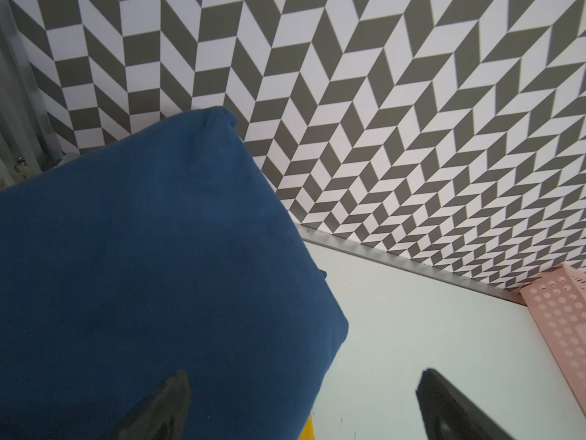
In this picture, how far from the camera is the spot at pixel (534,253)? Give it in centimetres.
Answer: It's 39.1 centimetres away.
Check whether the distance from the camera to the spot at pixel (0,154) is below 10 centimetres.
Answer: Nope
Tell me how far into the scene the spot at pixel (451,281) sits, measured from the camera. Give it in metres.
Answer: Estimated at 0.418 metres.
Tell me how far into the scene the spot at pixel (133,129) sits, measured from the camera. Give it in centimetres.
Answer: Depth: 23.3 centimetres.
